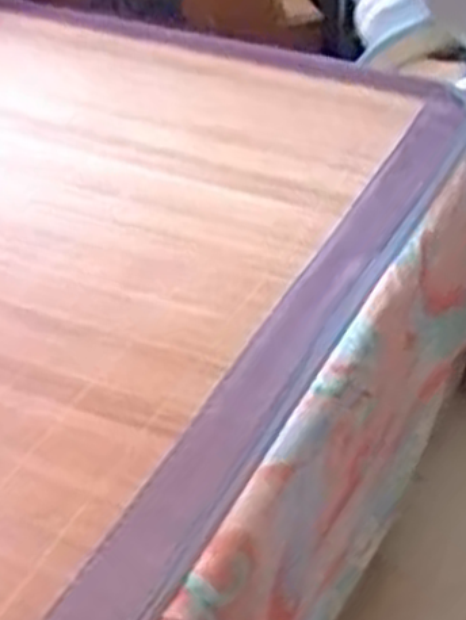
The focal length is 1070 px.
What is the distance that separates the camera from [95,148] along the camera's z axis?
0.93m

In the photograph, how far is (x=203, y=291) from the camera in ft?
2.55

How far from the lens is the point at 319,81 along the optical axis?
3.248 ft

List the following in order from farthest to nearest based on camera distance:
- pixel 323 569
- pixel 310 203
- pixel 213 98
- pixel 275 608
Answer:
pixel 213 98, pixel 310 203, pixel 323 569, pixel 275 608

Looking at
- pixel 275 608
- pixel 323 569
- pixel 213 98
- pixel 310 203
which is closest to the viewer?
pixel 275 608

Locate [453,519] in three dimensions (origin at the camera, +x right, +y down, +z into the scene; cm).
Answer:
(22.8, 21.6, 107.4)

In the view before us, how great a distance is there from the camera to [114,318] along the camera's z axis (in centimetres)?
76.2

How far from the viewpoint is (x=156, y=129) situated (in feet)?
3.12

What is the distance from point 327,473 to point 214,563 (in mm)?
148

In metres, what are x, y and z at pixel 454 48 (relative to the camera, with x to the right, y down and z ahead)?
(0.211, -0.246, 1.025)

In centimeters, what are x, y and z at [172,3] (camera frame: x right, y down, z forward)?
(-5.8, -30.3, 110.9)

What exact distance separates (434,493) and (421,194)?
381 mm

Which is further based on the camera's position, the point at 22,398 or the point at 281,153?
the point at 281,153

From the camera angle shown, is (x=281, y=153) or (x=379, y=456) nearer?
(x=379, y=456)

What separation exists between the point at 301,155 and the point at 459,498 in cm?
41.1

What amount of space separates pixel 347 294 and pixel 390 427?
0.14 m

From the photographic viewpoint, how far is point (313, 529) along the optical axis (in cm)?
70.8

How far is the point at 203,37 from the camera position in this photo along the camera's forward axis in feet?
3.53

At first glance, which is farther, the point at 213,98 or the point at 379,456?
the point at 213,98

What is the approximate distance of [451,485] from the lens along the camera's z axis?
1.09 meters

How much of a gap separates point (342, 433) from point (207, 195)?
0.796 ft

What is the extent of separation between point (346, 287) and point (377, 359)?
56 millimetres

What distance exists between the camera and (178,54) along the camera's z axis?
3.391 feet
